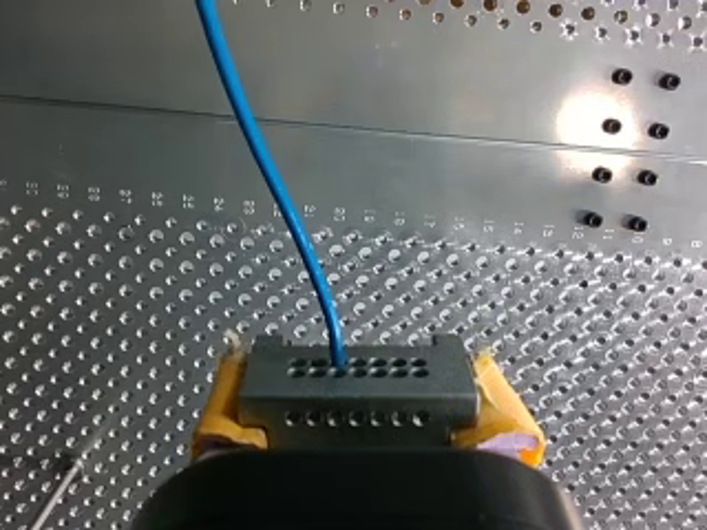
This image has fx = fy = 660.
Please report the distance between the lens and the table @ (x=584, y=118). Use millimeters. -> 425 millimeters
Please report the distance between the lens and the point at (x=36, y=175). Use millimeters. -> 429 millimeters
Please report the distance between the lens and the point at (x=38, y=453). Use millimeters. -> 486 millimeters
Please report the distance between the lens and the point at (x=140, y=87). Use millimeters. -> 415 millimeters
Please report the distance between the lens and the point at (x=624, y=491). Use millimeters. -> 506 millimeters
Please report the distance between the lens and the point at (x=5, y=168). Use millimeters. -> 427 millimeters
